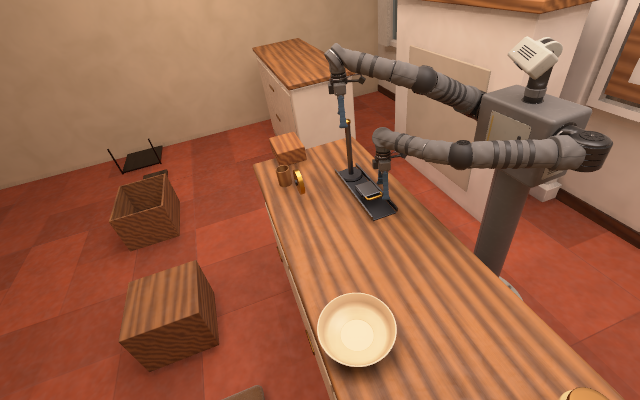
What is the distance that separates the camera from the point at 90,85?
3.660m

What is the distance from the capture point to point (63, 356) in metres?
2.028

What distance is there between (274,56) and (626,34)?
2.613 m

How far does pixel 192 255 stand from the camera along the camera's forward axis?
8.529 ft

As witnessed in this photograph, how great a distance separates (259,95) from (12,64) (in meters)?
2.620

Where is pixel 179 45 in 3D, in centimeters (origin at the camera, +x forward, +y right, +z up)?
(373.5, -166.1, 182.6)

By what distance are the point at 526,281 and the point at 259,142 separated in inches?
125.29

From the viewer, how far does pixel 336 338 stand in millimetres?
946

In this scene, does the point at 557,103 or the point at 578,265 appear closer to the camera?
the point at 557,103

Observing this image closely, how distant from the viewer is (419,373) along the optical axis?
852 millimetres

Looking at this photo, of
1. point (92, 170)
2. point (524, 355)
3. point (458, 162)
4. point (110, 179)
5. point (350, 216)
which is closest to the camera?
point (524, 355)

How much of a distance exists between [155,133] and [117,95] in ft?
1.956

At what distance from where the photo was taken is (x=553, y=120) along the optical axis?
3.338 feet

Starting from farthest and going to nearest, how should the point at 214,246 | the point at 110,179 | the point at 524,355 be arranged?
the point at 110,179
the point at 214,246
the point at 524,355

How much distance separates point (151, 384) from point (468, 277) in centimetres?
183.4

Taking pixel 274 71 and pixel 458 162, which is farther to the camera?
pixel 274 71

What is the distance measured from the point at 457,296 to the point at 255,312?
57.49 inches

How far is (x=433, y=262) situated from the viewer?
1.132m

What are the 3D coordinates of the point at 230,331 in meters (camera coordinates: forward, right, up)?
(2.017, -0.571, -0.839)

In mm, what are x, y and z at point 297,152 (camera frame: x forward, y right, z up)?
(1752, -125, 263)

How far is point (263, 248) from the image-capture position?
2.560m

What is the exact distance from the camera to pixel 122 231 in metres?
2.604

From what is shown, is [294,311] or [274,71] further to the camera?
[274,71]
